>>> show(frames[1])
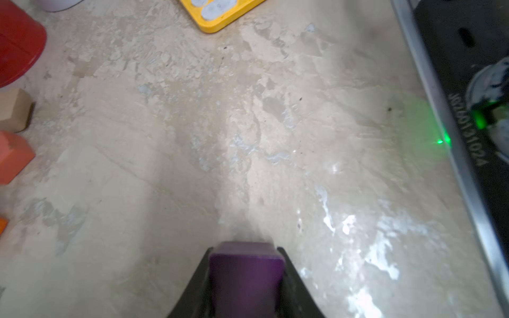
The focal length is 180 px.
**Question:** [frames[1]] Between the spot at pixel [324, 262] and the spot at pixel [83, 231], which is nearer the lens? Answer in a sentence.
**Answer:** Between the spot at pixel [324, 262] and the spot at pixel [83, 231], the nearer to the camera turns out to be the spot at pixel [324, 262].

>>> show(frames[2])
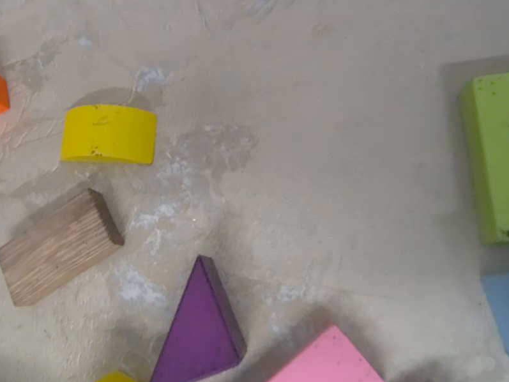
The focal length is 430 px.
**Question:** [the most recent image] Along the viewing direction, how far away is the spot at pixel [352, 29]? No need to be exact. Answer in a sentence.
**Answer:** From the lens, the spot at pixel [352, 29] is about 22 centimeters away.

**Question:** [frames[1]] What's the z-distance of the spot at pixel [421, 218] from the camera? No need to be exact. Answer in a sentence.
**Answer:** The spot at pixel [421, 218] appears at a camera distance of 10 centimeters.

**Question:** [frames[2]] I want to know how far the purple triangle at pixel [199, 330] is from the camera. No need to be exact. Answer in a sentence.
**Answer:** The camera sees the purple triangle at pixel [199, 330] at a depth of 17 centimeters.

